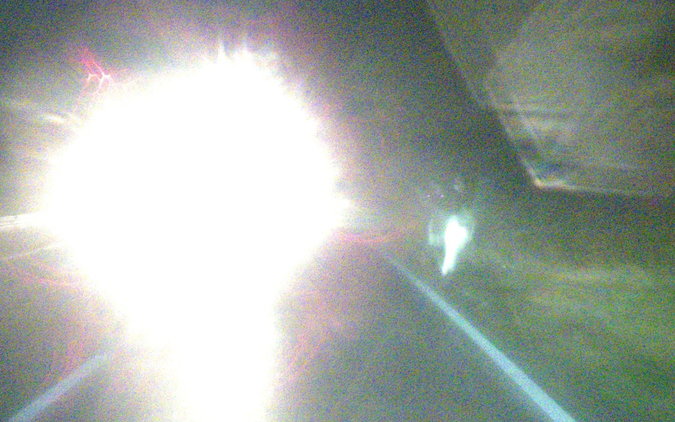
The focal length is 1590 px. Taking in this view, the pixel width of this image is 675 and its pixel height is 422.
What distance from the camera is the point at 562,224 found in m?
26.7

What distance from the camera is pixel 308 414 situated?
10392mm

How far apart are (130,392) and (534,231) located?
18.4 metres

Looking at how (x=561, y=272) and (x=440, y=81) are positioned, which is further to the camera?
(x=440, y=81)

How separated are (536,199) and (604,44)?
143 inches

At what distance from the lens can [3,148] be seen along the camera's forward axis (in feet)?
108

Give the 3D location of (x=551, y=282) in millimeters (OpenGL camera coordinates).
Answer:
(3133, -1049, -23246)

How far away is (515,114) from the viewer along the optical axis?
1720 inches

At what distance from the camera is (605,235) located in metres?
24.2

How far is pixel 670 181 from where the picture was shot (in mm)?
22594

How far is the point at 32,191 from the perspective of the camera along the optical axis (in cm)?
4071

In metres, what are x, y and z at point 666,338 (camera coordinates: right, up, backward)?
(3.26, -1.25, -15.67)

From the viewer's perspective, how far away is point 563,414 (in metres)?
10.7

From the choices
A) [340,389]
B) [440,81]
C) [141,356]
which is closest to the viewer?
[340,389]

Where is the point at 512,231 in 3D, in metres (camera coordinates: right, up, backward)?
(3.35, -0.39, -30.36)

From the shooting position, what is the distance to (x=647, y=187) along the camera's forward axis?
23.4 meters

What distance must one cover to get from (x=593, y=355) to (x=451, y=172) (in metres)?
42.8

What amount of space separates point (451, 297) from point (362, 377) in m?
8.71

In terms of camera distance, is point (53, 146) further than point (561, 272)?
Yes

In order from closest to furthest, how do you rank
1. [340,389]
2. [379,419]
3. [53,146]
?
[379,419] < [340,389] < [53,146]

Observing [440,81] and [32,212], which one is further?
[440,81]

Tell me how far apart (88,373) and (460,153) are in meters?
50.5

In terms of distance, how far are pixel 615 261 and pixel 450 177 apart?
1388 inches
